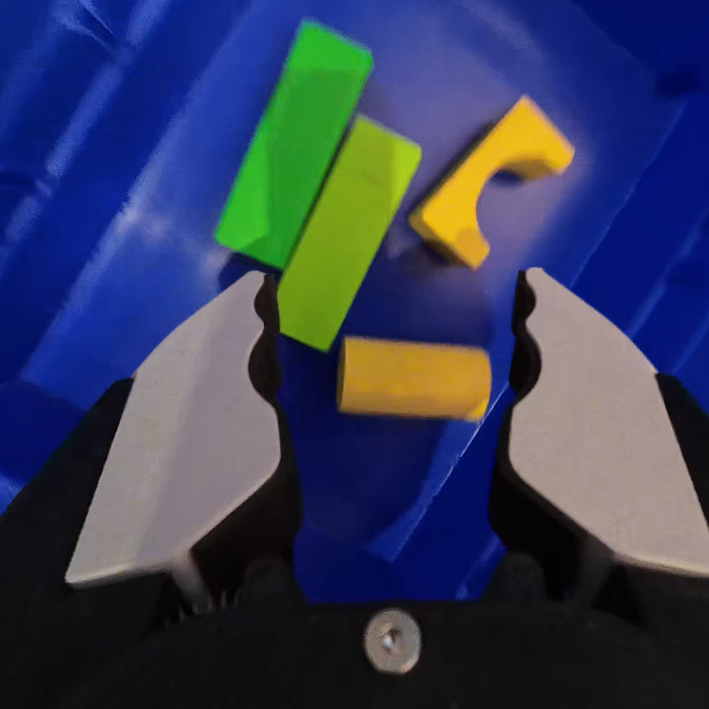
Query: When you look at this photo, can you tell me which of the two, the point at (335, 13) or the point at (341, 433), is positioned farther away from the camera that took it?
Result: the point at (341, 433)
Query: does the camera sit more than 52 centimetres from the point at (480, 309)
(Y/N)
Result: N
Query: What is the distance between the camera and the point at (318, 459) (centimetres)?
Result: 23.3 centimetres
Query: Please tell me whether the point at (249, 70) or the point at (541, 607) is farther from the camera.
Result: the point at (249, 70)
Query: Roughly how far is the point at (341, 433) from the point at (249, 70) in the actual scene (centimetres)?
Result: 16.0 centimetres
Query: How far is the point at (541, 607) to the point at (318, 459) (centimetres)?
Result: 18.3 centimetres
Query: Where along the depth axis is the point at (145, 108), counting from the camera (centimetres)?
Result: 17.0 centimetres
